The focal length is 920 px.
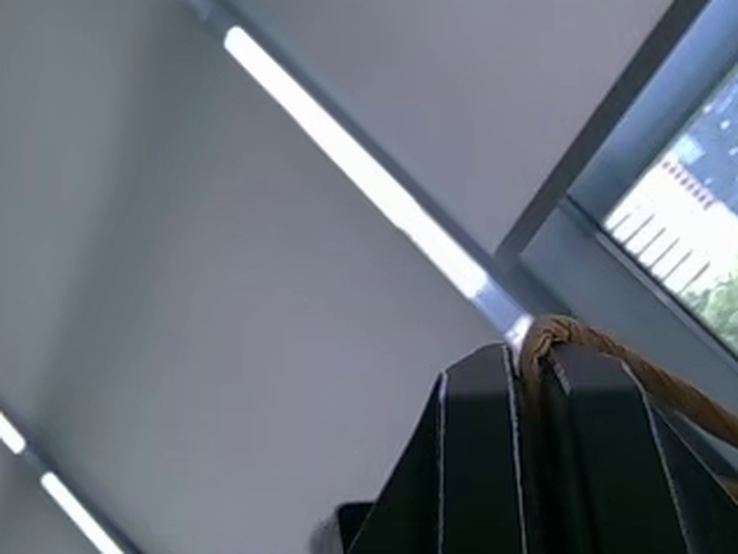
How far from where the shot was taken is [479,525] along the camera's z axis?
0.221 ft

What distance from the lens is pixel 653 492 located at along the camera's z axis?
0.226 ft

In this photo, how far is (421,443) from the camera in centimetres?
8.0

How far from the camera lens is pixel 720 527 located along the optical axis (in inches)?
2.66

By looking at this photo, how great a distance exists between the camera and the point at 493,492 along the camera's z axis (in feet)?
0.229
